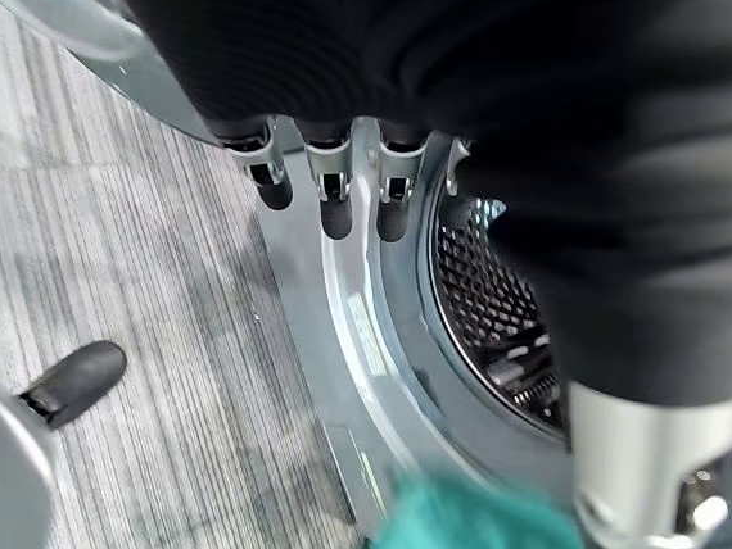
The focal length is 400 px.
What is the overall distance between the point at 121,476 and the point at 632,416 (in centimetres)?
59.6

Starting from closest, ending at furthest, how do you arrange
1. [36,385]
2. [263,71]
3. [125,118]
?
[263,71], [36,385], [125,118]

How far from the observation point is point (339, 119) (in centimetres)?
8.5

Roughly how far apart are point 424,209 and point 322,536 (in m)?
0.498

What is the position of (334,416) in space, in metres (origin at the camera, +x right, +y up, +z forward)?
(-0.043, -0.193, 0.538)

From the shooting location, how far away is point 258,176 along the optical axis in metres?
0.148

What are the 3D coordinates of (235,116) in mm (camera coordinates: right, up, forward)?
(-29, 35, 90)

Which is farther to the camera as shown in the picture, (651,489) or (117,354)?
(117,354)

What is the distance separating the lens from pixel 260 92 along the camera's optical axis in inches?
3.16

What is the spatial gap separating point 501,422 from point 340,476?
1.129ft

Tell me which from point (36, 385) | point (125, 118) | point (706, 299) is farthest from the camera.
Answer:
point (125, 118)

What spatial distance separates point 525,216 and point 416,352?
33.5 cm

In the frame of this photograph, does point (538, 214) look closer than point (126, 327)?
Yes

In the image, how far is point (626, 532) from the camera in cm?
7.9

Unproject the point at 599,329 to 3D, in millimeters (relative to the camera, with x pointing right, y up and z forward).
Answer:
(36, -8, 61)

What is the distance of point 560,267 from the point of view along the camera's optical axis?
0.195 ft

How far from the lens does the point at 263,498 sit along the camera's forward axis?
554 mm

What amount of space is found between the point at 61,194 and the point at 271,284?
299 mm

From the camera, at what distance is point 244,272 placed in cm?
62.9

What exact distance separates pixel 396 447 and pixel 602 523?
36.3 cm

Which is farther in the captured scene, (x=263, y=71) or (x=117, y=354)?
(x=117, y=354)

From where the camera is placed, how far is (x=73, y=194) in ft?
1.814

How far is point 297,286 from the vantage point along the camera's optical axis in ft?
1.802
